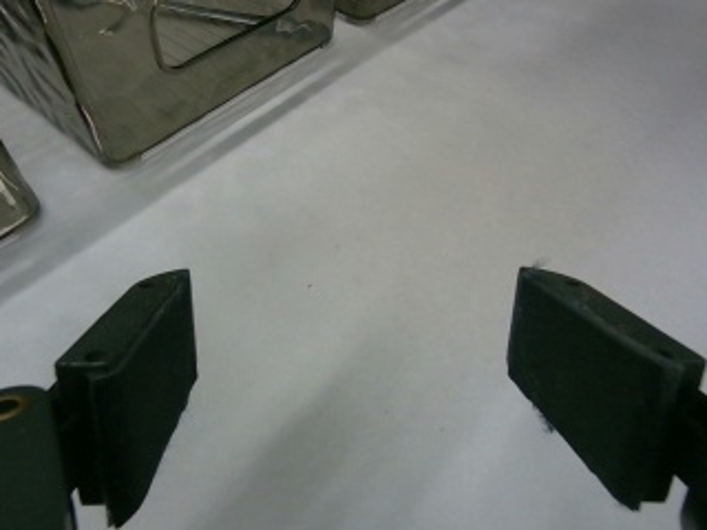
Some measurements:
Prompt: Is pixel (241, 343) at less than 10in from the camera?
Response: yes

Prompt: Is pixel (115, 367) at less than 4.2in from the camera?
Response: yes

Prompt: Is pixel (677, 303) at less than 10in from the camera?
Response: yes

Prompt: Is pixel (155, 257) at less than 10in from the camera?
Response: yes

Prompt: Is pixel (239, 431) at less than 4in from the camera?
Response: no

